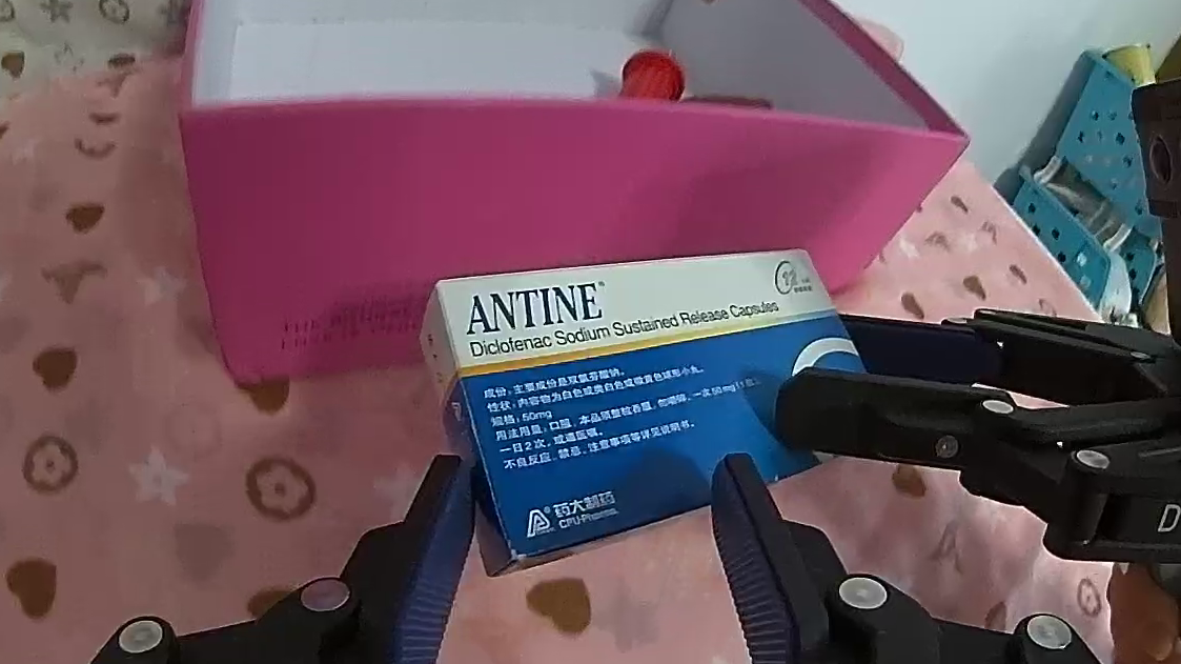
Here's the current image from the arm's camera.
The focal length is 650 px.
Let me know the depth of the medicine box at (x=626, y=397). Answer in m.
Roughly 0.130 meters.
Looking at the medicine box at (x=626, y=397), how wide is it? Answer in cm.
I'd put it at 5.6 centimeters.
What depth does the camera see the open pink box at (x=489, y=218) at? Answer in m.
I'd estimate 0.166 meters.
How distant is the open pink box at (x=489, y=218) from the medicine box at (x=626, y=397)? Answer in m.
Around 0.064 meters.
